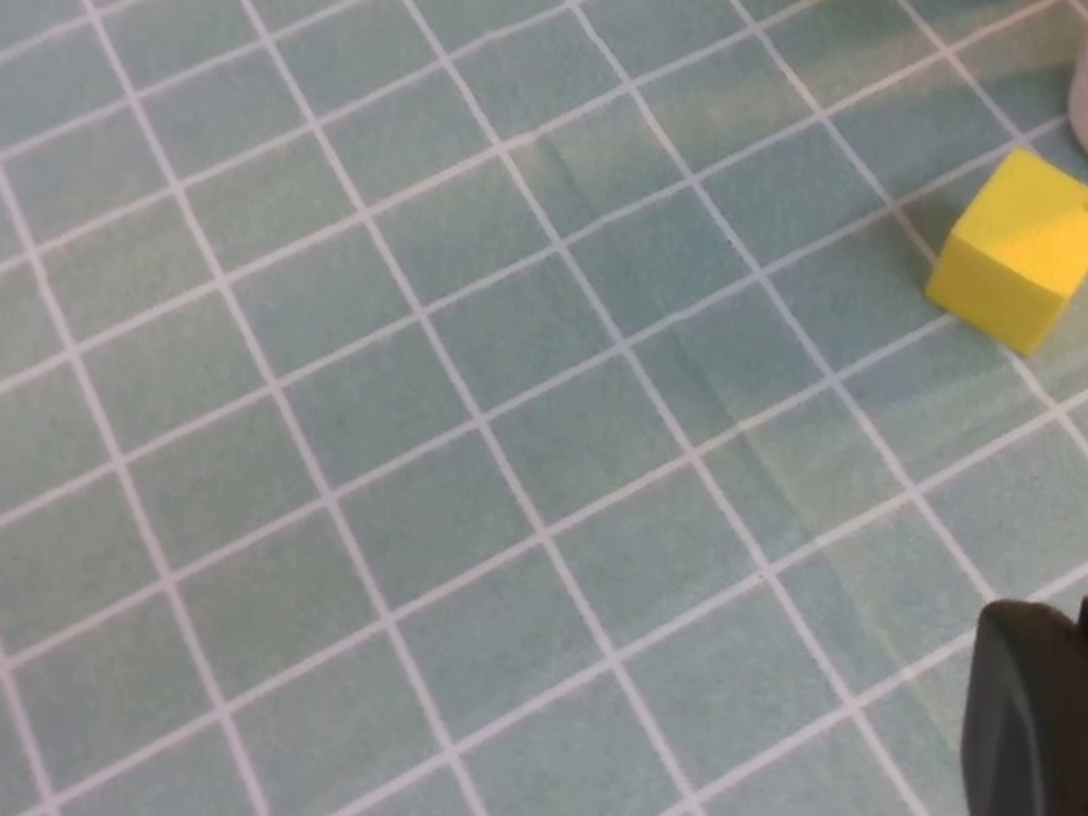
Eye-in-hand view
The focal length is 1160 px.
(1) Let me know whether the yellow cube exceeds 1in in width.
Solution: yes
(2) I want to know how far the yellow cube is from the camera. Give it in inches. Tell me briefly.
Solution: The yellow cube is at a depth of 12in.
